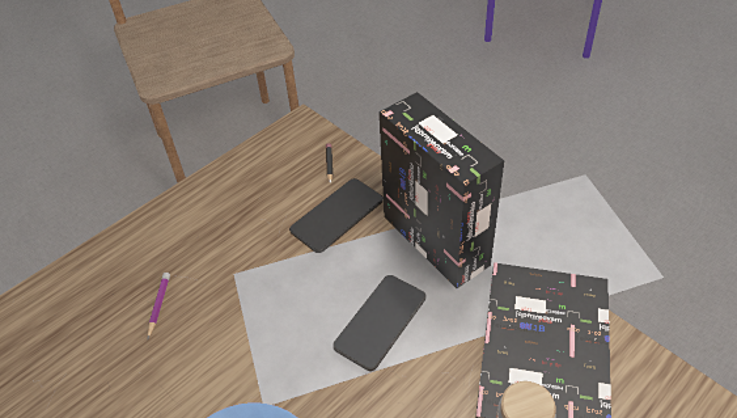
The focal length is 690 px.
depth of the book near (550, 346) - 925 mm
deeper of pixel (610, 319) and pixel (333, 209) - Pixel (333, 209)
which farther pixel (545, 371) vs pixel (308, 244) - Pixel (308, 244)
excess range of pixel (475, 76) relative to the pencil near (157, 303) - 1528 mm
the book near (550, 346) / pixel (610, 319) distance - 108 mm
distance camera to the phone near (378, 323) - 971 mm
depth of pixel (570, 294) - 977 mm
